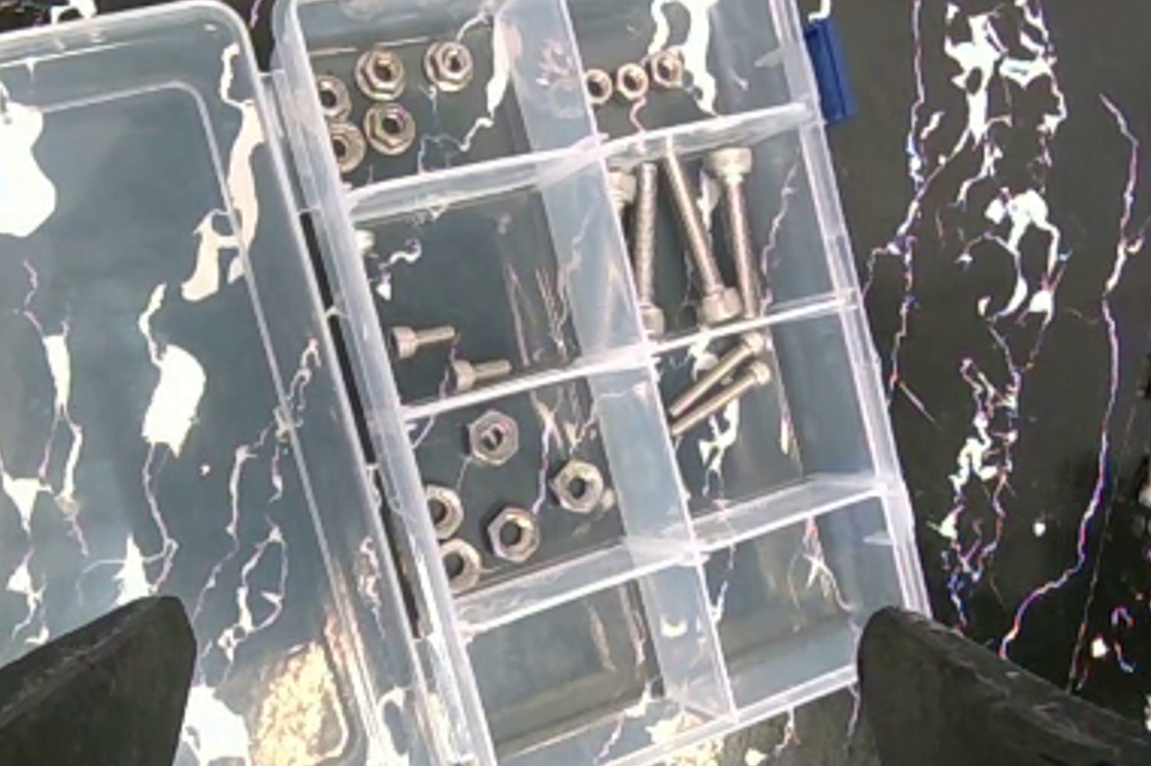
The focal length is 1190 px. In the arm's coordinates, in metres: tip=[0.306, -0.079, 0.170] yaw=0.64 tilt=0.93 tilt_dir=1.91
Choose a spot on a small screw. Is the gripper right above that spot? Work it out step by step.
Small screw: at (728, 395)
Going straight down, the gripper lands at: (295, 570)
Error right in the picture ≈ 0.121 m
Error up in the picture ≈ 0.049 m
Picture right, in the arm's axes = (cos(yaw), sin(yaw)) = (cos(0.64), sin(0.64)) = (0.802, 0.597)
Picture up, in the arm's axes = (-sin(yaw), cos(yaw)) = (-0.597, 0.802)
Move = error right · picture right + error up · picture up = 0.121 · (0.802, 0.597) + 0.049 · (-0.597, 0.802) = (0.068, 0.112) m
Goal = tip + move = (0.306, -0.079) + (0.068, 0.112) = (0.374, 0.033) m
Length of the move = √(0.068² + 0.112²) = 0.131 m
Lined up (within 0.02 m)? 0.131 ≥ 0.02, so no
